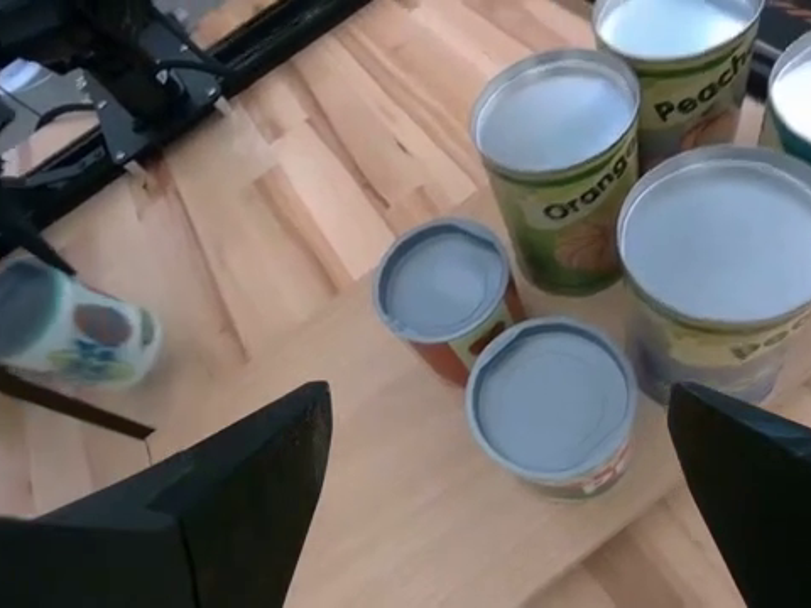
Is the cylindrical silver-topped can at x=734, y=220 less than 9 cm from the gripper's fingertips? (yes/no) no
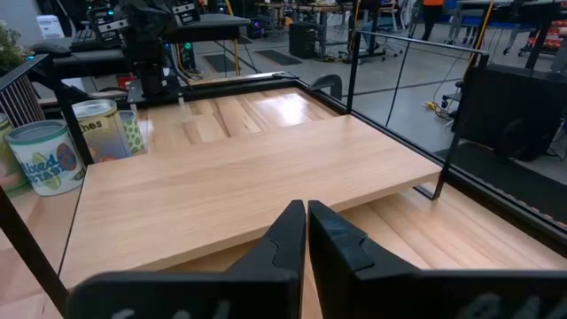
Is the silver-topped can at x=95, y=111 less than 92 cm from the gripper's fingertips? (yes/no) yes
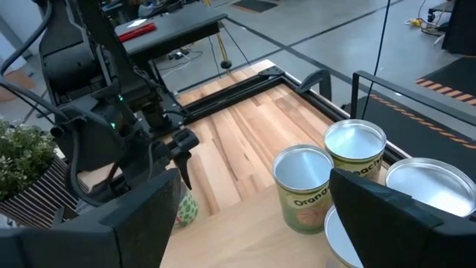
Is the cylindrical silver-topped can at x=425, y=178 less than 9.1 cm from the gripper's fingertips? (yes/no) no
